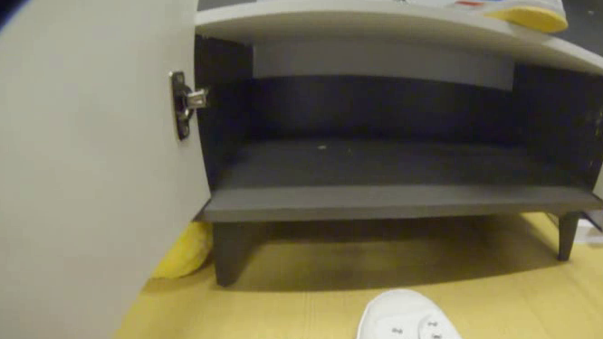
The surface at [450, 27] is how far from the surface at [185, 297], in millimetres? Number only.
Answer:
439
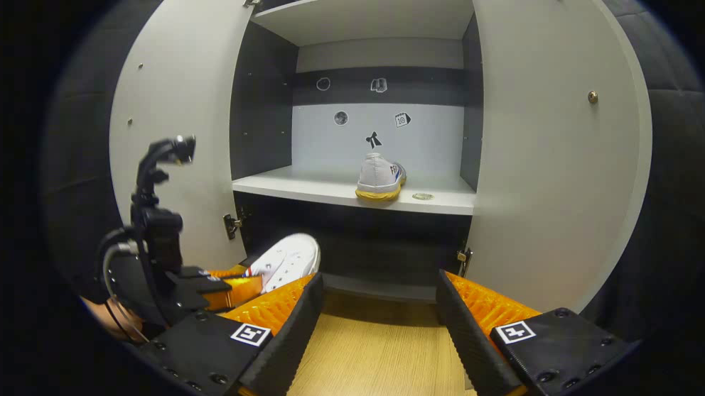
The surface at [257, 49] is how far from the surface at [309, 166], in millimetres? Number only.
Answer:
379
